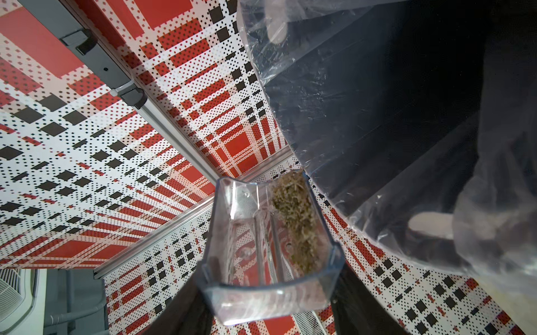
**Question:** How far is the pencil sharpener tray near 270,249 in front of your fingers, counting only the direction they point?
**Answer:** Still 1.4 cm.

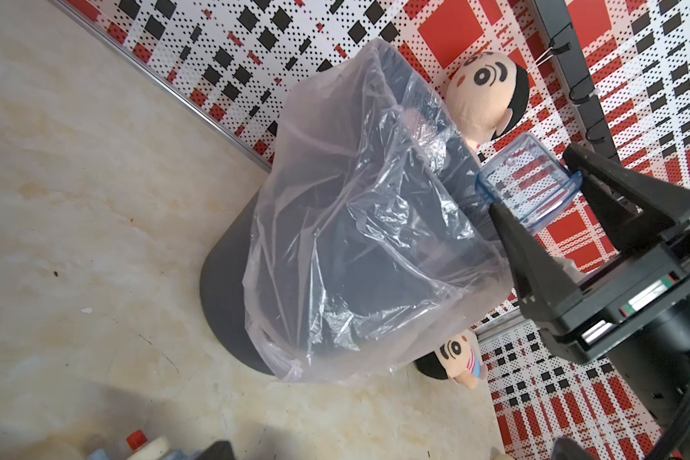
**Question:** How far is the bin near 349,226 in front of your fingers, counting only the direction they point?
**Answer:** Still 12.5 cm.

